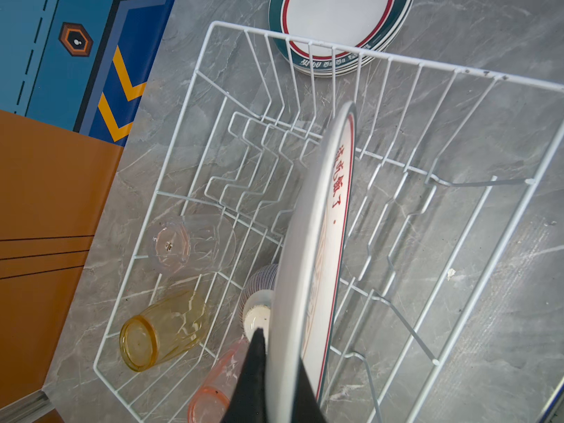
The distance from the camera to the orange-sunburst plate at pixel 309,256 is 7.7 centimeters.
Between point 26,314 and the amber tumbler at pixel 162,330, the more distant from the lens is point 26,314.
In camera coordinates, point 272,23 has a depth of 32.8 centimeters.
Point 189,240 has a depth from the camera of 27.7 centimeters.
